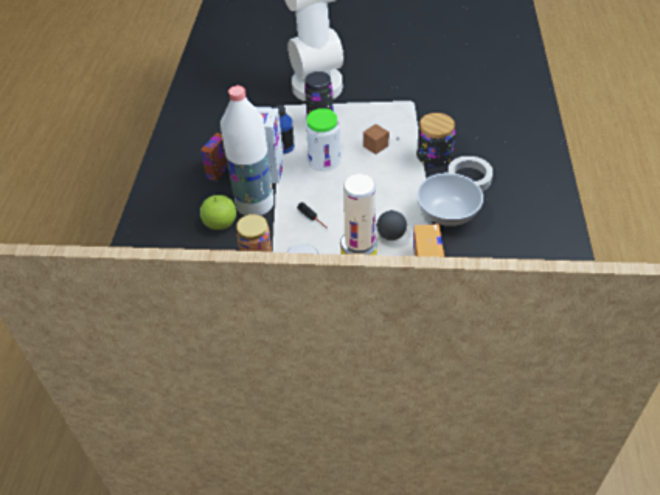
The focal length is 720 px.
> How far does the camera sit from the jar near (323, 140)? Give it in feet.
5.4 feet
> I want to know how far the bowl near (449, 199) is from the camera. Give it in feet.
5.3 feet
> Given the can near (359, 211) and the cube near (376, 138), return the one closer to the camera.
the can
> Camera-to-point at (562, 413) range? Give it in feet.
4.1 feet
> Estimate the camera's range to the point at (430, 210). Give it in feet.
5.3 feet
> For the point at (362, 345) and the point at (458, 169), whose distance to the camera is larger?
the point at (458, 169)
